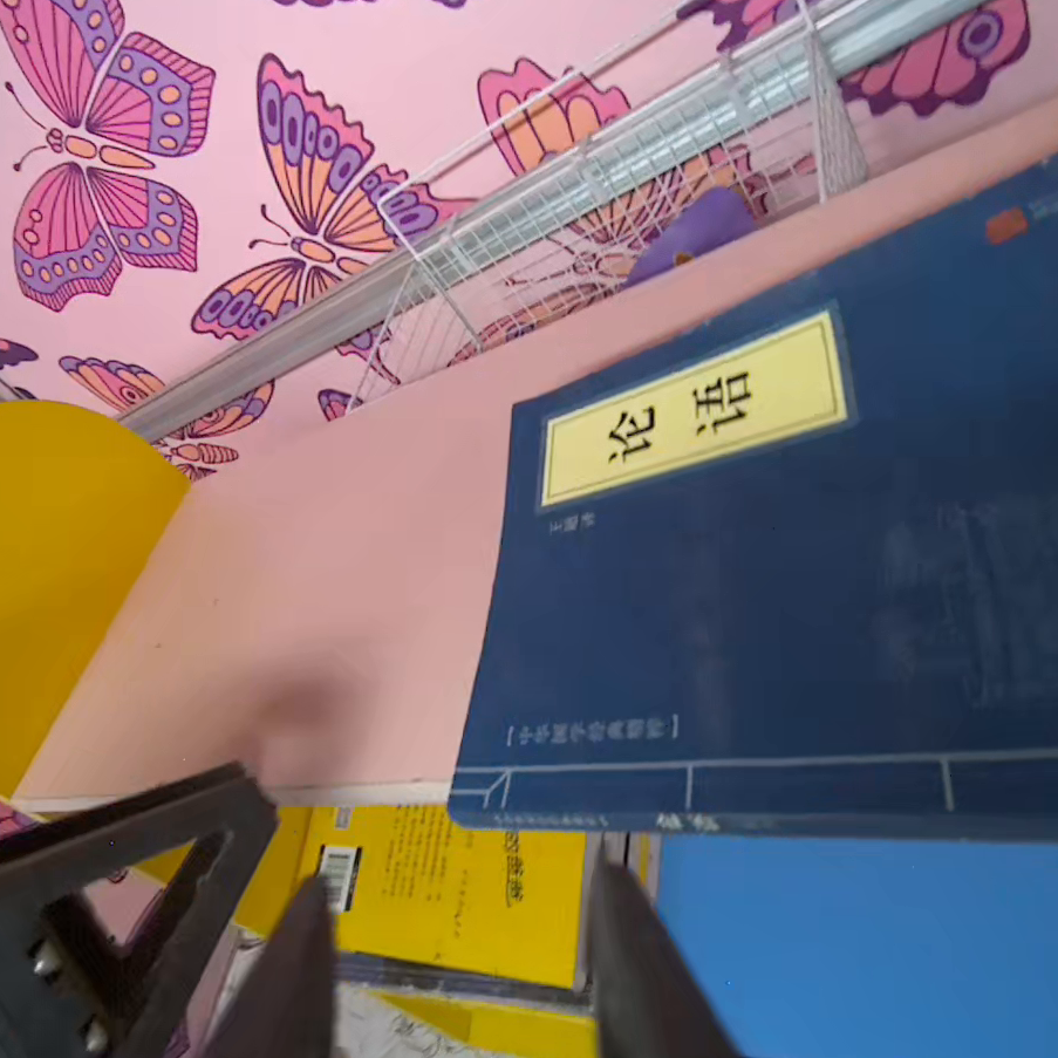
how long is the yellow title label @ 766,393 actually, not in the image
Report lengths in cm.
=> around 8.9 cm
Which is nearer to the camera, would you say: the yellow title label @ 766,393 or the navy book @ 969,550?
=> the navy book
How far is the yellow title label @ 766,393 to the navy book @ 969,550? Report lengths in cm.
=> around 6.4 cm
